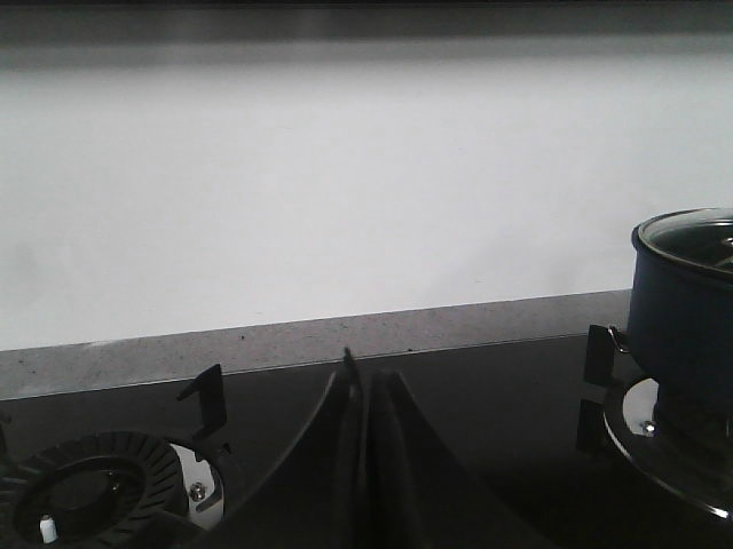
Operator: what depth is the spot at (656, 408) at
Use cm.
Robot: 39.6 cm
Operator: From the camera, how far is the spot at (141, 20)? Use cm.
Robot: 46.6 cm
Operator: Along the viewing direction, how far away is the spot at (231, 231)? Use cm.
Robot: 54.7 cm
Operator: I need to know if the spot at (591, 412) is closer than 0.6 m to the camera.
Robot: yep
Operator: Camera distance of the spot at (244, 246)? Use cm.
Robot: 55.5 cm
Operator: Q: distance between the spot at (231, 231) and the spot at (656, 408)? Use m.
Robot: 0.387 m
